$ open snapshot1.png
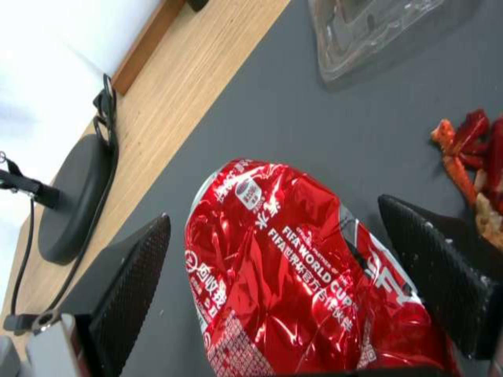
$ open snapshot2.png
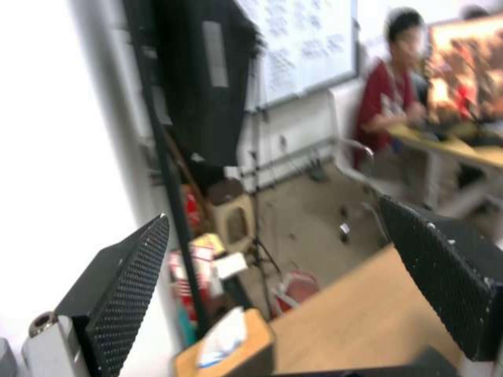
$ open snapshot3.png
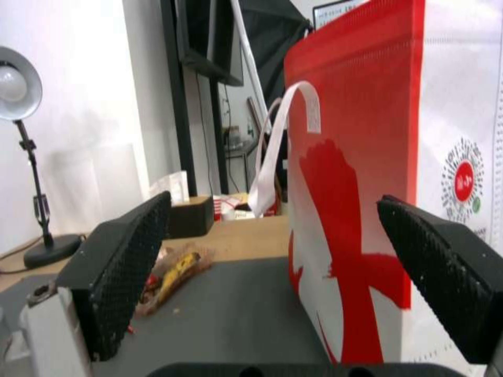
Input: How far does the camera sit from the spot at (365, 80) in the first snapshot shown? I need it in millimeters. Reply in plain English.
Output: Estimated at 167 mm.
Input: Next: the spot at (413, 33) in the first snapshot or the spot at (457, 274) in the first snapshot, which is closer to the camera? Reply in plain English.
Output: The spot at (457, 274) in the first snapshot is closer to the camera.
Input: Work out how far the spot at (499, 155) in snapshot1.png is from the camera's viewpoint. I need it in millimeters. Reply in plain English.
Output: 110 mm, roughly.
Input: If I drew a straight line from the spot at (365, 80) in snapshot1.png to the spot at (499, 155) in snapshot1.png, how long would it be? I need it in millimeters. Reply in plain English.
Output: 78 mm
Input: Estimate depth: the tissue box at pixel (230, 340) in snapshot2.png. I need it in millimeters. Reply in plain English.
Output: About 586 mm.
